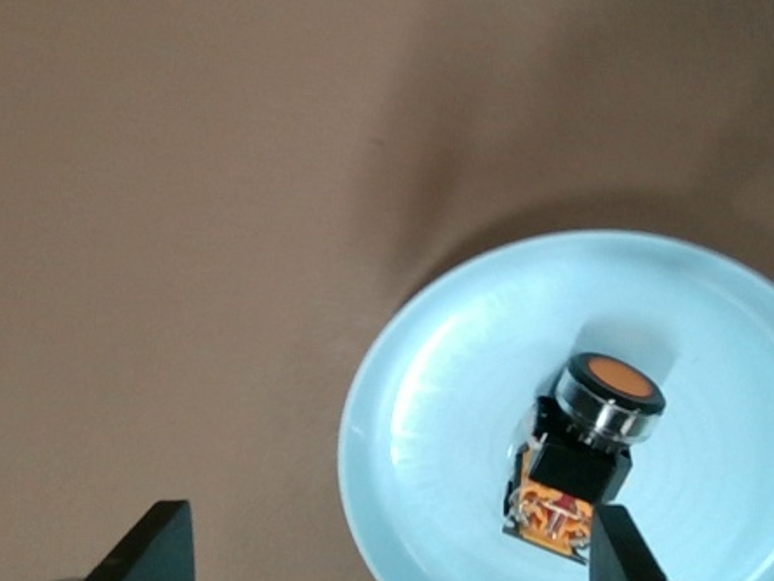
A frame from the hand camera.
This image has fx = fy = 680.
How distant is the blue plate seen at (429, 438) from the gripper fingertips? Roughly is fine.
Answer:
Straight-line range from the fingertips to the blue plate seen at (429, 438): 0.09 m.
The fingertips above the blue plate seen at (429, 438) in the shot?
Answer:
No.
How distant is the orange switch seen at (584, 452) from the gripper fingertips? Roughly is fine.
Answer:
Straight-line range from the fingertips to the orange switch seen at (584, 452): 0.08 m.
